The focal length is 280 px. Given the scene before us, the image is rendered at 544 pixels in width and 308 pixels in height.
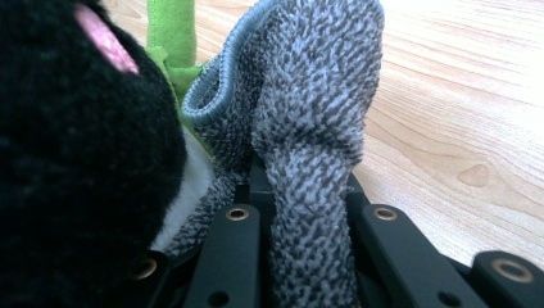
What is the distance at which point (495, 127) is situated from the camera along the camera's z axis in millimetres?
153

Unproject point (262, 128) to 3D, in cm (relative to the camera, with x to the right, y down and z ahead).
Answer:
(-0.3, -0.7, 8.1)

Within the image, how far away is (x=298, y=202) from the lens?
0.07m

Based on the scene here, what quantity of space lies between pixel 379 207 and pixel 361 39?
47 mm

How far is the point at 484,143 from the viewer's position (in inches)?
5.92

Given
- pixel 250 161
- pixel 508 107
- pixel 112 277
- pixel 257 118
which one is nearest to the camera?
pixel 112 277

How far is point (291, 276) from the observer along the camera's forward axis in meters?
0.07

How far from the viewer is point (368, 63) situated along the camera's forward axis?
0.08 meters

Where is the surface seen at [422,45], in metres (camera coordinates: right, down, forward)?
(0.107, -0.077, 0.197)

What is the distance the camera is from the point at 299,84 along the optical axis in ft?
0.25

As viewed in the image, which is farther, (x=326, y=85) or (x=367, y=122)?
(x=367, y=122)

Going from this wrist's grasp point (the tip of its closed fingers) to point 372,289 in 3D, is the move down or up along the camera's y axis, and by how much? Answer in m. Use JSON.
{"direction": "down", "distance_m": 0.025}

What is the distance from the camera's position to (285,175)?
0.07 meters

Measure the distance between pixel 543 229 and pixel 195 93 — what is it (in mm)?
161

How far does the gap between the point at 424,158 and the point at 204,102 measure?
0.12 metres

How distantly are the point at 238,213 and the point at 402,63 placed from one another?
0.573ft

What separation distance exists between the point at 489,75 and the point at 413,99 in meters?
0.05

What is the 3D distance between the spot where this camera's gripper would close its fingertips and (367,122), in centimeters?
8.8

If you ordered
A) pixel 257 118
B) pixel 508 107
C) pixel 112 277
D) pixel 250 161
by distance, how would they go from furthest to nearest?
pixel 508 107 → pixel 250 161 → pixel 257 118 → pixel 112 277

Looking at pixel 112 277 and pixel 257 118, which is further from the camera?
pixel 257 118

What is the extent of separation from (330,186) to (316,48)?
0.04 metres

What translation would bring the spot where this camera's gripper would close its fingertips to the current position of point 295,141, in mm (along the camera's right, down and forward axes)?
(-2, -10, -37)

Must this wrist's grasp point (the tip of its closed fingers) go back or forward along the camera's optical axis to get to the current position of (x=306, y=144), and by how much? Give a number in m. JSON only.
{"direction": "back", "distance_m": 0.038}

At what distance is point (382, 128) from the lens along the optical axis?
172 mm

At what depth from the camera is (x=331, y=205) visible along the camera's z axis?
70mm

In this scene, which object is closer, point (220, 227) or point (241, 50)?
point (220, 227)

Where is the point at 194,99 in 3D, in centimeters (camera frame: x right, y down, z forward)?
(-2.7, -1.9, 9.9)
